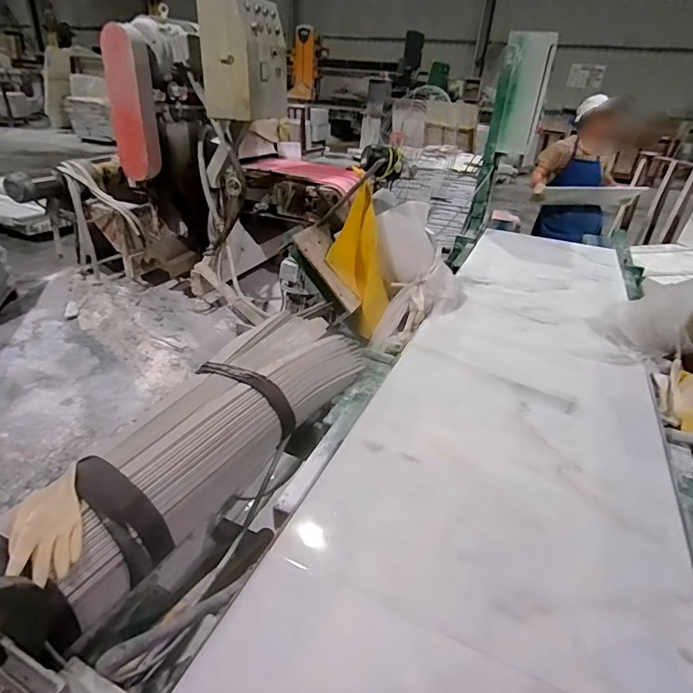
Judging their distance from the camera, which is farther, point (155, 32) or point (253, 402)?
point (155, 32)

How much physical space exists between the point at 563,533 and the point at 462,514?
178mm

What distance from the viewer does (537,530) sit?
0.826 metres

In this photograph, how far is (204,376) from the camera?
3.798 ft

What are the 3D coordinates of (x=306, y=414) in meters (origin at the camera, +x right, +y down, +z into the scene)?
(-0.103, 0.172, 1.175)

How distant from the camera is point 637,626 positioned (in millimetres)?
668

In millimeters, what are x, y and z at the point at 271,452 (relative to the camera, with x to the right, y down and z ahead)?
(-184, 258, 1123)

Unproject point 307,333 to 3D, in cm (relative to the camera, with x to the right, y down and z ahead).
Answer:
(-11.2, -3.8, 132.7)

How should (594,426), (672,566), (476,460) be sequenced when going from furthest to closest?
1. (594,426)
2. (476,460)
3. (672,566)

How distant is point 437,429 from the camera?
987 millimetres

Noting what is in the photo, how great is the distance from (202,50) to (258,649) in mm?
2509

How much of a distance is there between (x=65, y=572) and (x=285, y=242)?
99.9 cm

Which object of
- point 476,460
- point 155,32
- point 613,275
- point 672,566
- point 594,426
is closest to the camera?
point 672,566

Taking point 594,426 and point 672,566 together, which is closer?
point 672,566

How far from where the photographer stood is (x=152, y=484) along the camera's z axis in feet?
2.918

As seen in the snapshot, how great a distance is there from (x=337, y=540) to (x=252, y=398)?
0.451 m

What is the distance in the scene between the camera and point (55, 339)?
2476mm

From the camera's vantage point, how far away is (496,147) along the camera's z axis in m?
2.202

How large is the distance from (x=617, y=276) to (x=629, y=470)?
113.1 cm

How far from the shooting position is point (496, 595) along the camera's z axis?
71.6cm

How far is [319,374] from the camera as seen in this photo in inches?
46.74

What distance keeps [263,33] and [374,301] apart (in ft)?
5.338
